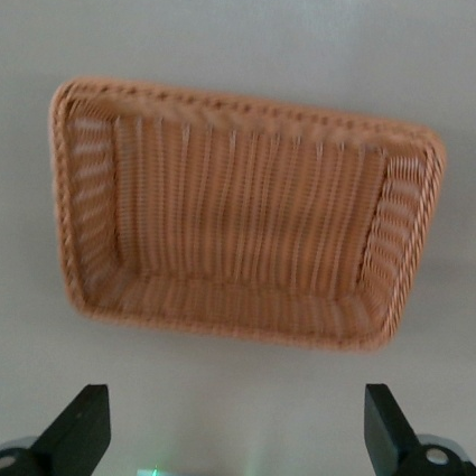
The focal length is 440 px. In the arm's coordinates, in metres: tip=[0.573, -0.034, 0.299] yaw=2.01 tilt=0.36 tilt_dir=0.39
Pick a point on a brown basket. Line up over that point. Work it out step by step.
Brown basket: pixel (223, 214)
Spot straight below the gripper: (259, 161)
Offset right in the image ≈ -0.039 m
Offset up in the image ≈ -0.057 m
Image right, in the arm's axes = (cos(yaw), sin(yaw)) = (cos(2.01), sin(2.01)) = (-0.425, 0.905)
Image up, in the arm's axes = (-sin(yaw), cos(yaw)) = (-0.905, -0.425)
Move = offset right × image right + offset up × image up = -0.039 × (-0.425, 0.905) + (-0.057) × (-0.905, -0.425) = (0.068, -0.011) m
Goal = tip + move = (0.573, -0.034) + (0.068, -0.011) = (0.641, -0.045) m
Length of the move = √(0.068² + (-0.011)²) = 0.069 m
Lined up before moving (within 0.02 m)? 0.069 ≥ 0.02, so no
